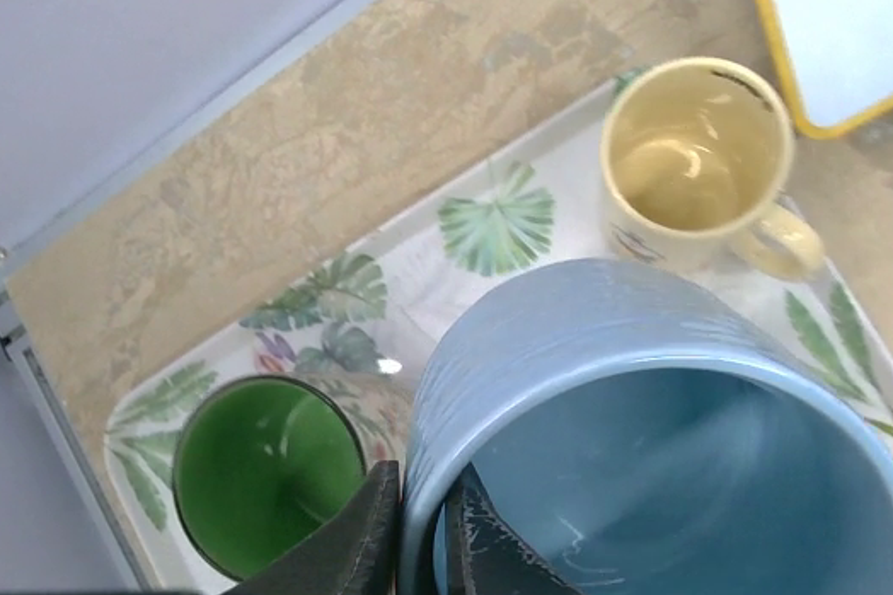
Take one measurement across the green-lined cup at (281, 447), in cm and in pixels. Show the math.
Actual size: about 11.4 cm
Edges: (186, 531), (361, 377)
Size in pixels = sqrt((361 - 186)^2 + (531 - 377)^2) = 233 px
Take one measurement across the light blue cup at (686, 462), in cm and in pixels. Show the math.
Actual size: about 8.0 cm
Edges: (406, 497), (876, 439)
Size in pixels = sqrt((876 - 406)^2 + (497 - 439)^2) = 474 px
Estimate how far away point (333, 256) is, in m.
0.427
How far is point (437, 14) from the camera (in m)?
0.414
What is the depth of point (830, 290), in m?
0.358
